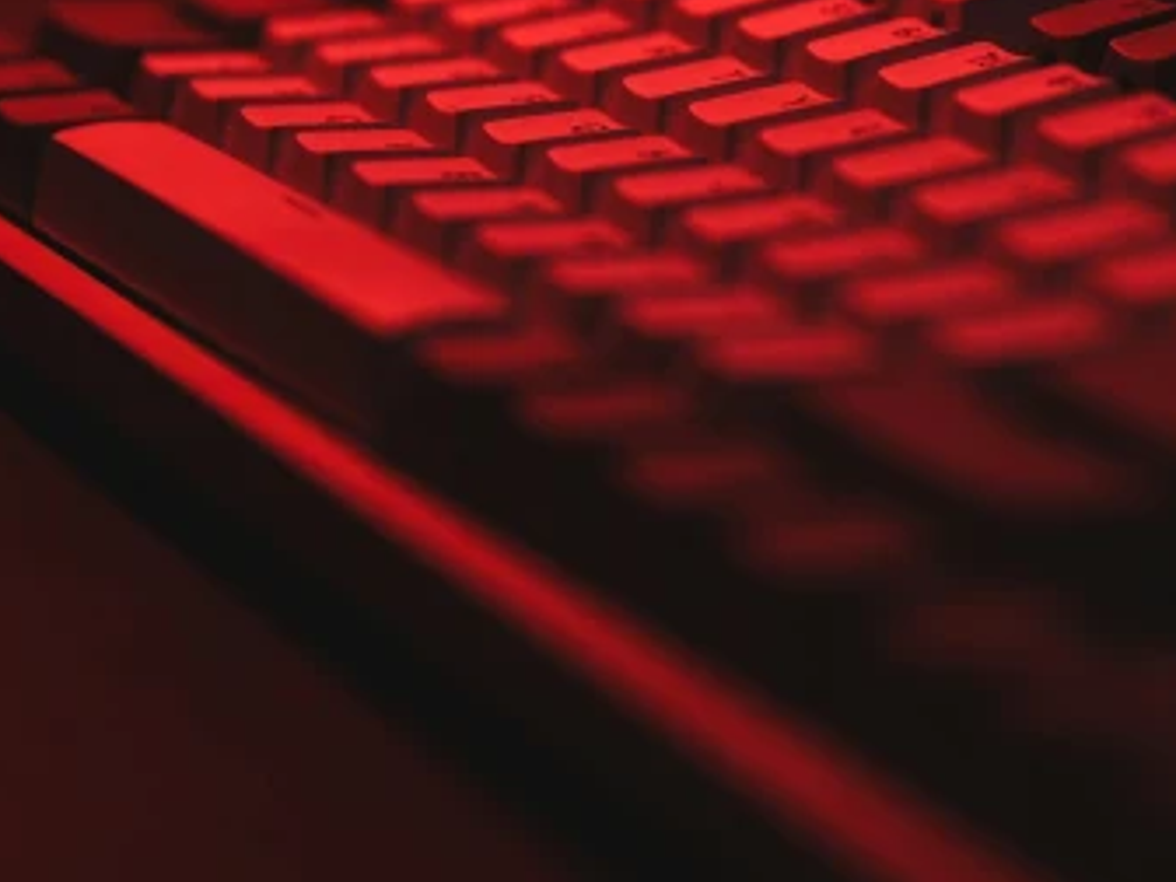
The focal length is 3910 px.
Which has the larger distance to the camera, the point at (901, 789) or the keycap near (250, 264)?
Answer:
It would be the keycap near (250, 264).
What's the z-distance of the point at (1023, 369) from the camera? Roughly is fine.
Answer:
Roughly 503 millimetres.
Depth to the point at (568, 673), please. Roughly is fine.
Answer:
Somewhere near 482 millimetres.
